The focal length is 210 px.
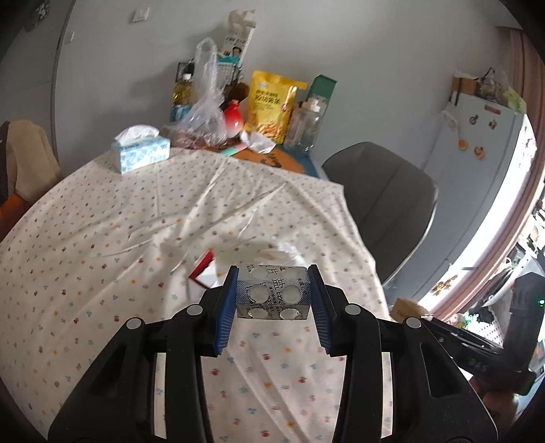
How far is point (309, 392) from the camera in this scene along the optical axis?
0.156m

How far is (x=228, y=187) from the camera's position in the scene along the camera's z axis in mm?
440

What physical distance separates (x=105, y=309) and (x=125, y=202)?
21.3cm

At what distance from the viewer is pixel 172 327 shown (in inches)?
2.54

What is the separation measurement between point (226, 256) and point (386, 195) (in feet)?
2.094

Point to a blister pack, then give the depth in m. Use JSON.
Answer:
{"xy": [274, 293], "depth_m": 0.107}

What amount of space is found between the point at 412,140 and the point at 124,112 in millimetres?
1626

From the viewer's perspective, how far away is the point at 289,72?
79.5cm

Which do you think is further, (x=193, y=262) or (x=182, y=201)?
(x=182, y=201)

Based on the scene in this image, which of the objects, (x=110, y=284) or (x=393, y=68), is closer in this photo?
(x=110, y=284)

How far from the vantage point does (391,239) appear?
619 mm

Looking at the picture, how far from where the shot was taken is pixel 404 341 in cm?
5.7

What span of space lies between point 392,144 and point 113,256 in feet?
4.001

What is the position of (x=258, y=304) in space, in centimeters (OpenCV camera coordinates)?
(-0.7, 4.6, 10.6)

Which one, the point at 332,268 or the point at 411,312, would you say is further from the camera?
the point at 332,268

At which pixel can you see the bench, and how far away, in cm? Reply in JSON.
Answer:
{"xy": [102, 222], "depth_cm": 25.6}

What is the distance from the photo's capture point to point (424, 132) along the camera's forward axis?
880 mm

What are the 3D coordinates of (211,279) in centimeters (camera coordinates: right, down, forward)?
(-7.3, 7.3, 23.7)

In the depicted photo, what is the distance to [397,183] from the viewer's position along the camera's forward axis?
65.5 centimetres
